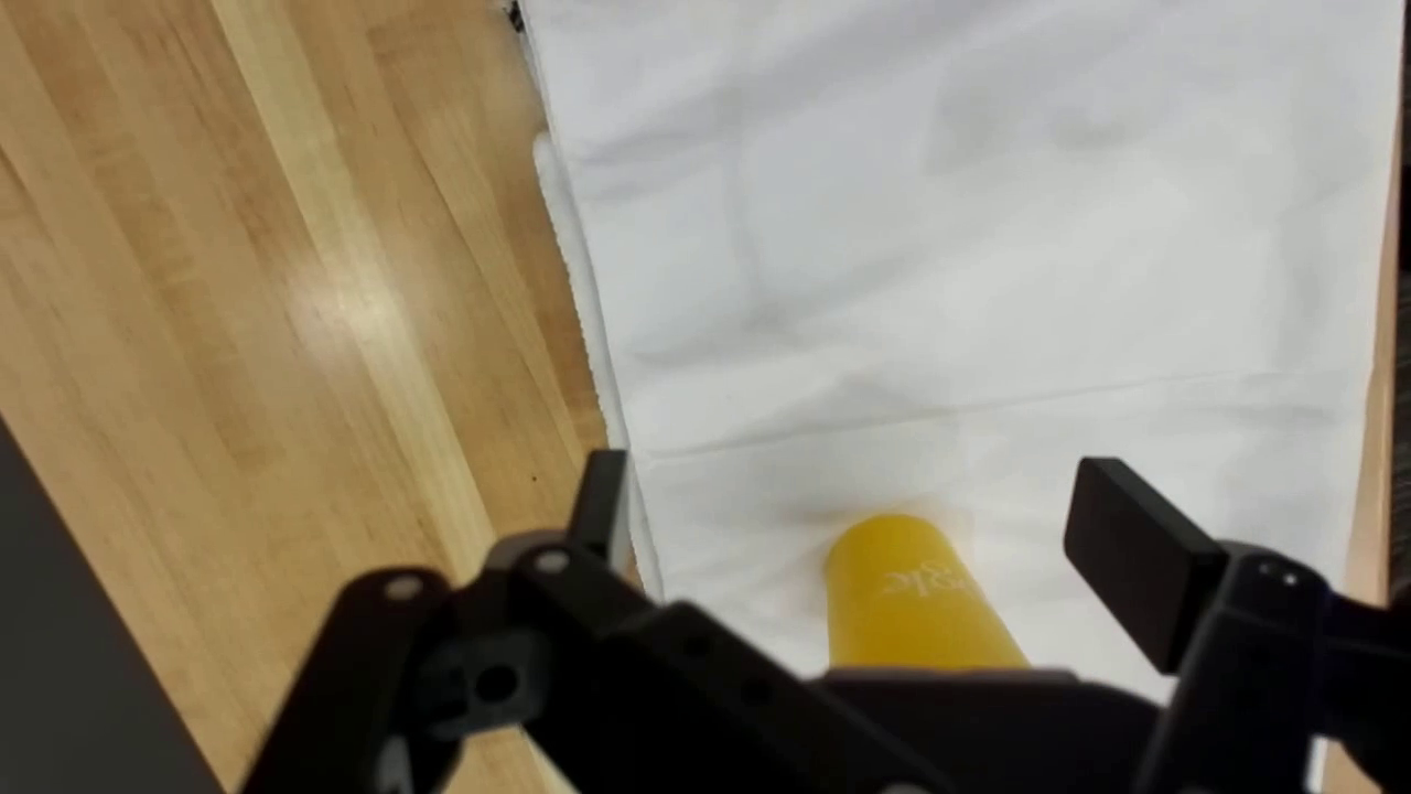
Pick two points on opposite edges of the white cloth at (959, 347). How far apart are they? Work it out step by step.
Actual span ≈ 32.2 cm
Opposite edges: (590, 347), (1370, 347)
Span in pixels = 1370 − 590 = 780 px
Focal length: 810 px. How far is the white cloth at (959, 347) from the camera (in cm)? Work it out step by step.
Depth = focal length × actual span ÷ span in pixels = 810 × 32.2 ÷ 780 = 33.4 cm
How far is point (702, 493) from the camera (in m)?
0.365
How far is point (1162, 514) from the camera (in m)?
0.133
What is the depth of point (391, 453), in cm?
36.9
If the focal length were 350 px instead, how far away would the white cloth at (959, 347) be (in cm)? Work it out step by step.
Depth = focal length × actual span ÷ span in pixels = 350 × 32.2 ÷ 780 = 14.4 cm
